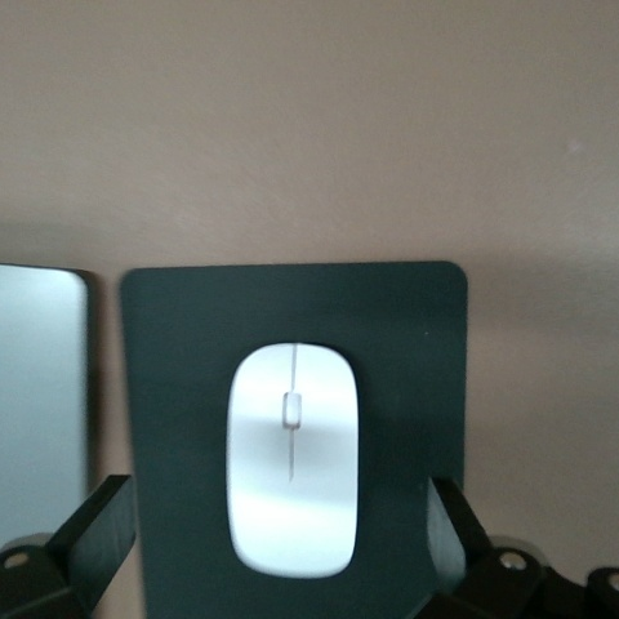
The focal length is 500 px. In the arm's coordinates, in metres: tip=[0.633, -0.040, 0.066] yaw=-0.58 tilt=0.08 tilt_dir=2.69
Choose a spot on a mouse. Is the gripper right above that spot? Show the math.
Mouse: at (292, 458)
Spot straight below the gripper: (300, 440)
Offset right in the picture: about -0.004 m
Offset up in the picture: about -0.009 m
Picture right, in the arm's axes = (cos(yaw), sin(yaw)) = (cos(-0.58), sin(-0.58)) = (0.836, -0.548)
Picture up, in the arm's axes = (-sin(yaw), cos(yaw)) = (0.548, 0.836)
Move = offset right * picture right + offset up * picture up = -0.004 * (0.836, -0.548) + (-0.009) * (0.548, 0.836) = (-0.008, -0.005) m
Target = tip + move = (0.633, -0.040) + (-0.008, -0.005) = (0.625, -0.045) m
Length of the move = sqrt((-0.008)^2 + (-0.005)^2) = 0.009 m
Lined up (within 0.02 m)? 0.009 < 0.02, so yes
